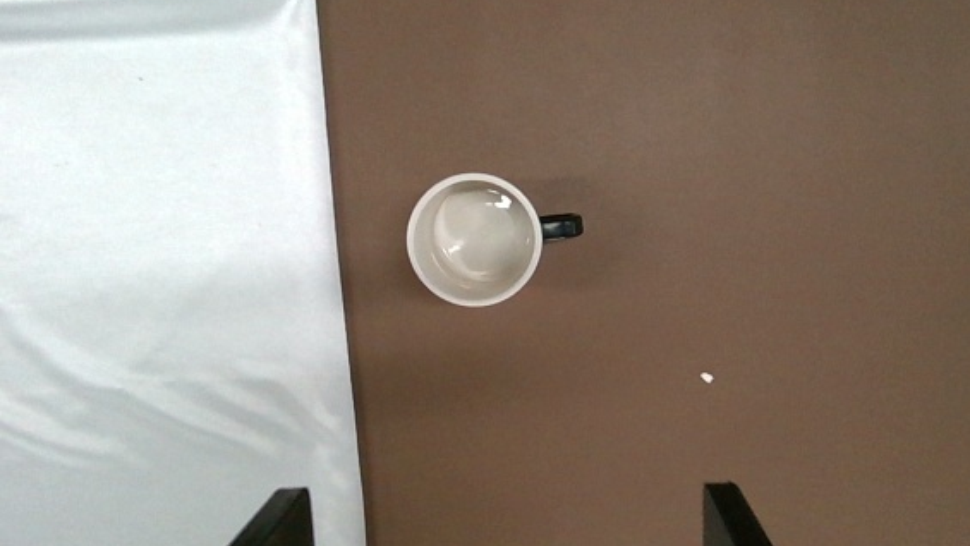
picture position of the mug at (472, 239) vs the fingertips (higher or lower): higher
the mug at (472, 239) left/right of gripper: left
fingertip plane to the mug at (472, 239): 38.7cm
